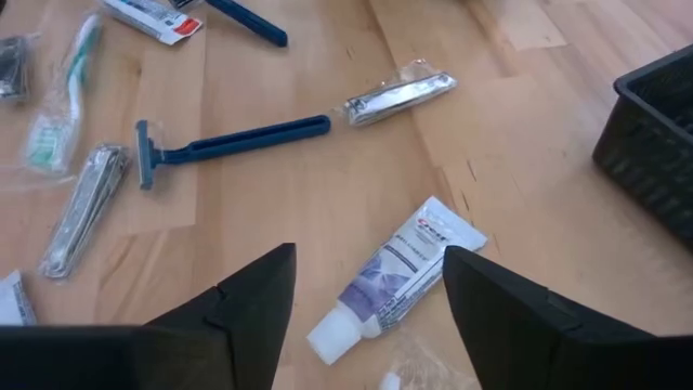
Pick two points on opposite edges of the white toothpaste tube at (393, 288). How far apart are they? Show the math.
Real size ≈ 2.8 cm
Opposite edges: (367, 262), (412, 307)
Size in the image = √((412 − 367)² + (307 − 262)²) = 64 px
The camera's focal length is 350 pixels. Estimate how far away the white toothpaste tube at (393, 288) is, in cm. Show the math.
Depth = focal length × real size / size in the image = 350 × 2.8 / 64 = 15.3 cm
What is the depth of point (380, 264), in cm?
15.8
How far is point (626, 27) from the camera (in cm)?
27.1
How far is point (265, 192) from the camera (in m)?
0.200
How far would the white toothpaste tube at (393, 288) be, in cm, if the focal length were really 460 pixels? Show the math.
Depth = focal length × real size / size in the image = 460 × 2.8 / 64 = 20.1 cm
